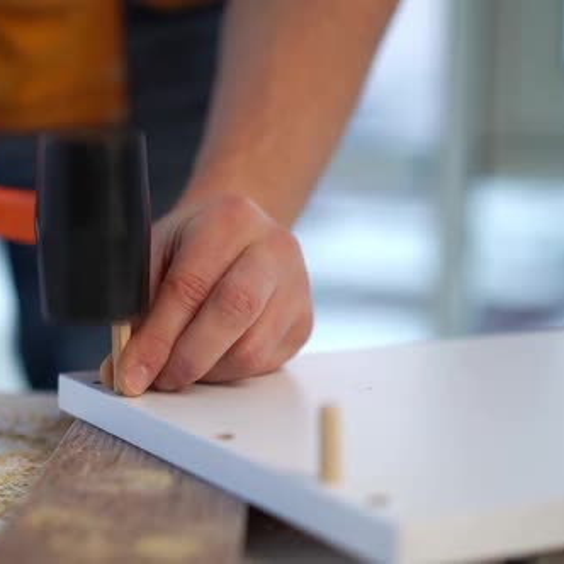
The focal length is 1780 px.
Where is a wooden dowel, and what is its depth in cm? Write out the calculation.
Pixel: (330, 444)
Edge pixels: (330, 405), (330, 485)
Apparent size = 485 − 405 = 80 px
Actual size ≈ 3.1 cm
Distance from the camera = focal length × actual size ÷ apparent size = 1780 × 3.1 ÷ 80 = 69.0 cm
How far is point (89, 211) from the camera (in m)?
0.76
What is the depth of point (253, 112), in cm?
99.0
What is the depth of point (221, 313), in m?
0.83
